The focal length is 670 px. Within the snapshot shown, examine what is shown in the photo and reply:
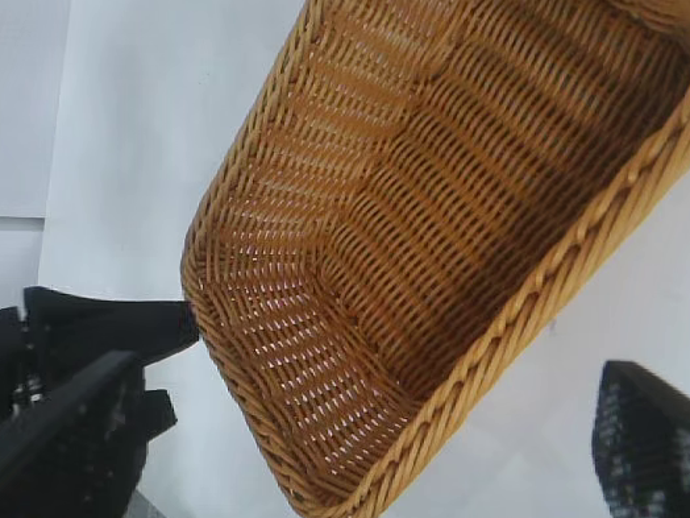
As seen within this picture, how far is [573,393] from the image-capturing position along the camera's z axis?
0.310m

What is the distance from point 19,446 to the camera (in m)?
0.088

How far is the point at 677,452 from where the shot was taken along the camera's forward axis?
9.4 cm

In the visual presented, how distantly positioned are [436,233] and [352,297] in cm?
7.0

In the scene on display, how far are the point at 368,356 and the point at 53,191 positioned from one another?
45.4 centimetres

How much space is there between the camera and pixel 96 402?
0.337 ft

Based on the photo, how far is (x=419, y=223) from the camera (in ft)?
1.204

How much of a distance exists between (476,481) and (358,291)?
121 mm

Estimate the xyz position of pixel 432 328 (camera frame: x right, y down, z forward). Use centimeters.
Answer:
(4.7, 3.7, 36.0)

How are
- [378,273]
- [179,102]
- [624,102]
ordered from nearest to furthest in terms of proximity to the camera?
1. [624,102]
2. [378,273]
3. [179,102]

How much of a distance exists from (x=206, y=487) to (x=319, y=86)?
12.89 inches

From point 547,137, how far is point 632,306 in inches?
3.40

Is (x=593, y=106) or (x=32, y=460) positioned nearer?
(x=32, y=460)

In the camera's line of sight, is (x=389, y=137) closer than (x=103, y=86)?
Yes

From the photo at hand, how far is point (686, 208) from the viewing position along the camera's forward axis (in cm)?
27.5

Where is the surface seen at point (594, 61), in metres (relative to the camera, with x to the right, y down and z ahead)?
(0.113, -0.089, 0.297)

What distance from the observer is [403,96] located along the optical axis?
0.363 meters

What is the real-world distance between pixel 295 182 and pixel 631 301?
0.593 feet

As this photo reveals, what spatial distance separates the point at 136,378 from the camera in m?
0.118

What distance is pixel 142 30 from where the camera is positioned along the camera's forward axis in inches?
22.67

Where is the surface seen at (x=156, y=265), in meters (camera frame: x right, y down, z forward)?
(-0.154, 0.005, 0.563)

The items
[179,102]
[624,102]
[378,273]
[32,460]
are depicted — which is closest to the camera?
[32,460]

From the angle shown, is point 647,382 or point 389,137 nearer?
point 647,382
